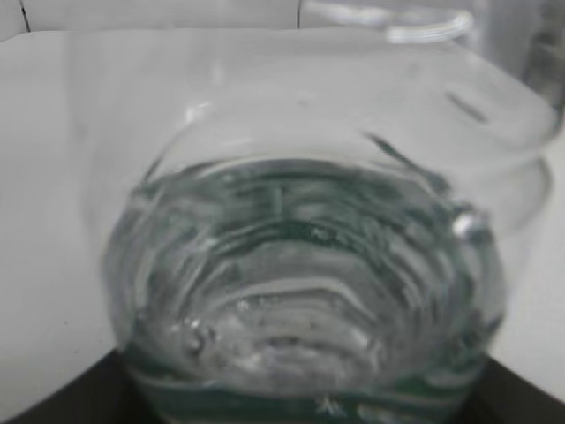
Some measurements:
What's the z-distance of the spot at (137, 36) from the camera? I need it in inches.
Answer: 24.6
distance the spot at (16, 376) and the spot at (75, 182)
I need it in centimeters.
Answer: 14.1
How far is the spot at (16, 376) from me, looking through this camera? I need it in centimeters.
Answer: 15.3
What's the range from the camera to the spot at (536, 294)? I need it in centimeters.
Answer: 18.6
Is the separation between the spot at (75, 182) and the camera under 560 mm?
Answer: Yes.
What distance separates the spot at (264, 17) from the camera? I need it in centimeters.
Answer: 69.2
